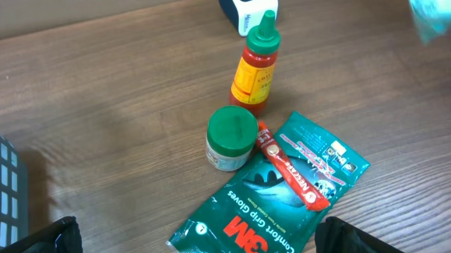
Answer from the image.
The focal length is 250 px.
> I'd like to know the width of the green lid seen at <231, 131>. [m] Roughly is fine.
0.06 meters
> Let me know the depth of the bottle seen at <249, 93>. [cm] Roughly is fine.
37 centimeters
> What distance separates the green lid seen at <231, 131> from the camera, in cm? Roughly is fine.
32 centimeters
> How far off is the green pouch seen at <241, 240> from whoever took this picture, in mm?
326 millimeters
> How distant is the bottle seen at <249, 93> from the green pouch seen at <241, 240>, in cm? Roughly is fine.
20 centimeters
